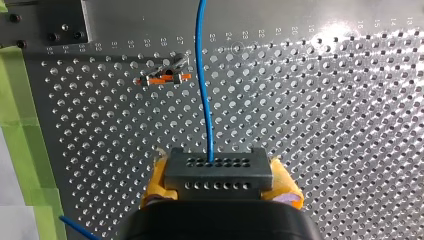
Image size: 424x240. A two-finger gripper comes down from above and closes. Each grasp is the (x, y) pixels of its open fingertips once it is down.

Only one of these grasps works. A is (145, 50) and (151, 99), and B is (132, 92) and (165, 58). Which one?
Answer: A

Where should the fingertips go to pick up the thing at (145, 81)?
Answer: [[166, 54], [169, 92]]

